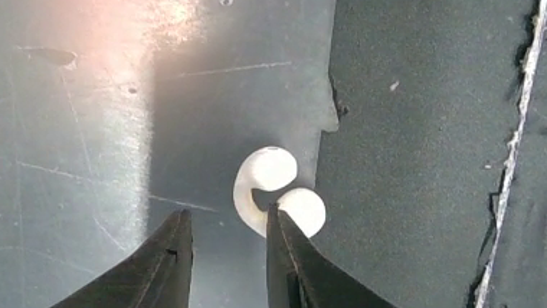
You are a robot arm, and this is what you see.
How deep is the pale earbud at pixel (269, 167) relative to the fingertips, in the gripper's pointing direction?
2 cm.
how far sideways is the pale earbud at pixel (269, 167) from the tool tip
Right: 1 cm.
